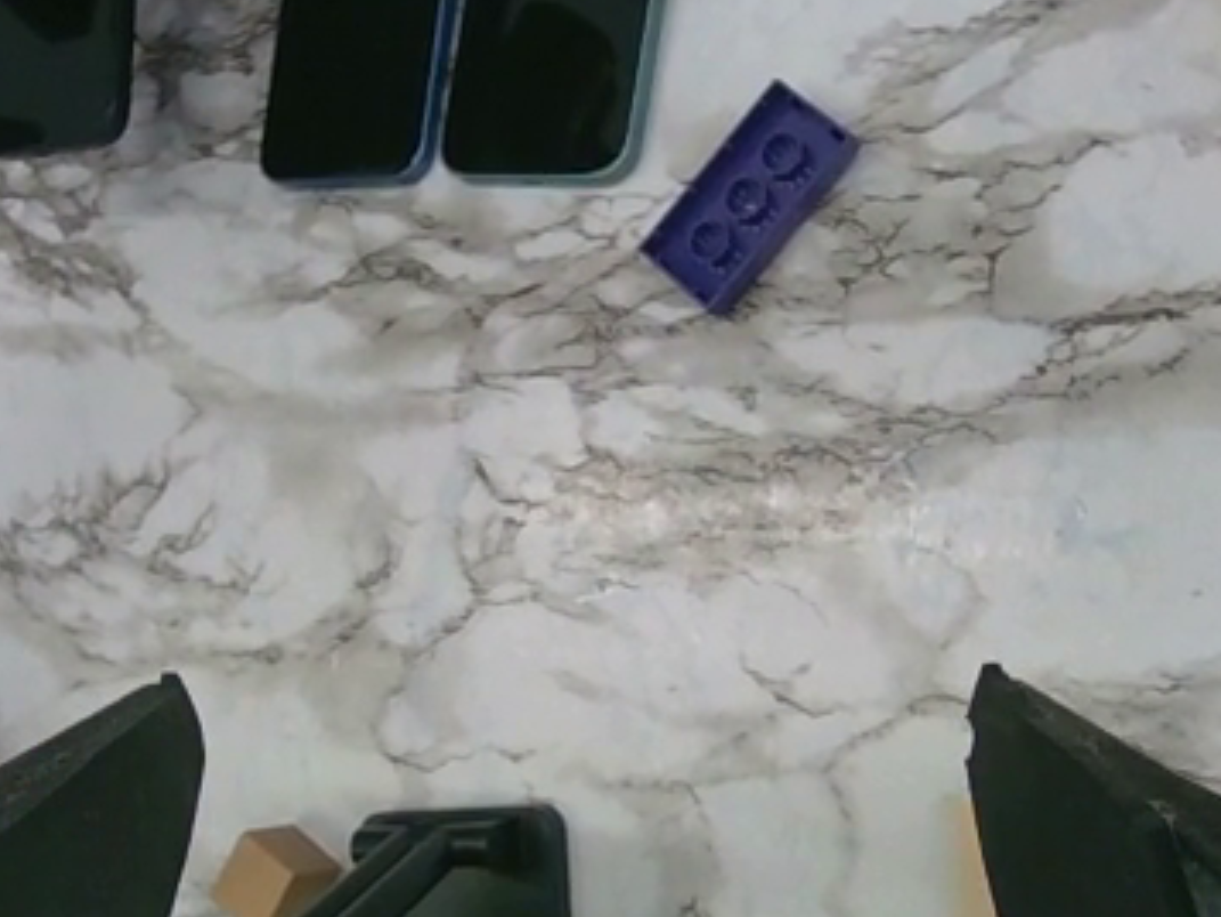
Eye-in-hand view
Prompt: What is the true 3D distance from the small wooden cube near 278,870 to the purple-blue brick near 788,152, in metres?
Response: 0.266 metres.

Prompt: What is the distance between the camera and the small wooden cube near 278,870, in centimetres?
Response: 41.5 centimetres.

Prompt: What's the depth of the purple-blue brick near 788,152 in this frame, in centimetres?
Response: 38.9 centimetres.

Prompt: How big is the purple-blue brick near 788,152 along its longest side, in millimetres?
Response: 62 millimetres.

